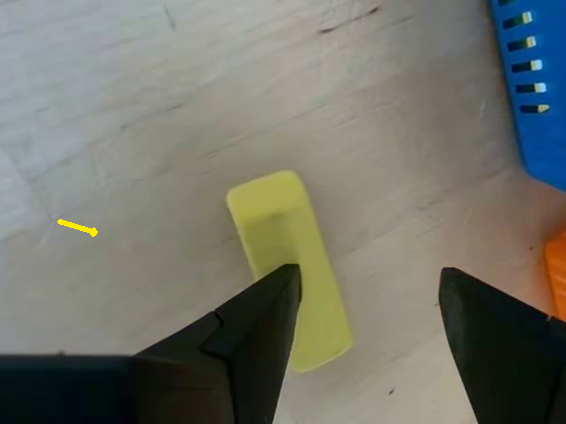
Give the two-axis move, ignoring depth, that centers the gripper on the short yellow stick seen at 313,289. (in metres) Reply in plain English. Needs 0.015 metres left and 0.003 metres down to point at the short yellow stick seen at 313,289.
